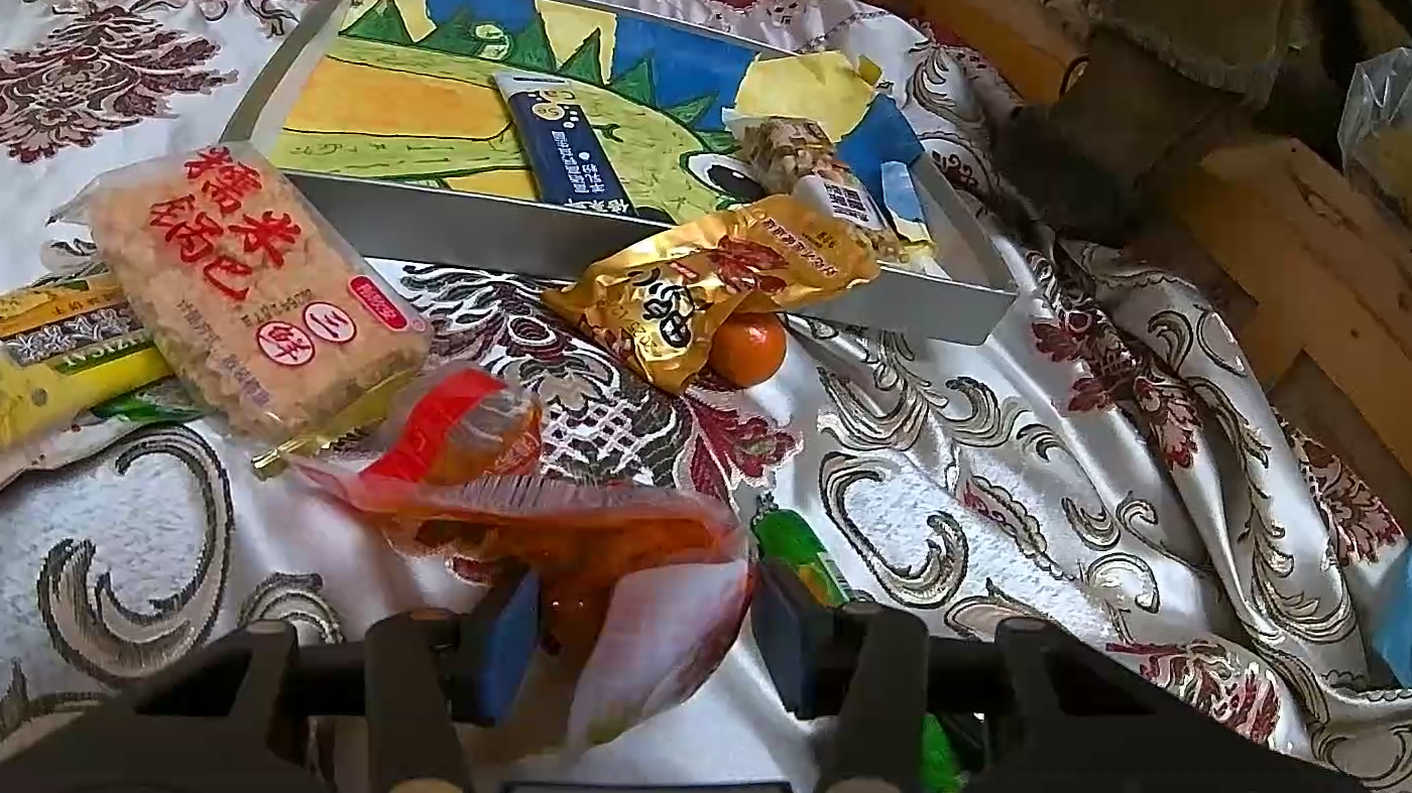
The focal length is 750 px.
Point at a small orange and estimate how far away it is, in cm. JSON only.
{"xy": [748, 352], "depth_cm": 25.1}
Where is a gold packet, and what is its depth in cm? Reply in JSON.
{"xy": [711, 286], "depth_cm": 24.6}
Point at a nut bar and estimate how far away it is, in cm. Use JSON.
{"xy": [817, 175], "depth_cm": 34.3}
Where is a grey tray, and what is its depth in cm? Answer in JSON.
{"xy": [459, 221], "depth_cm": 25.4}
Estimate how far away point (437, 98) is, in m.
0.35
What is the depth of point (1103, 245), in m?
0.41
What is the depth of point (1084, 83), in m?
0.34
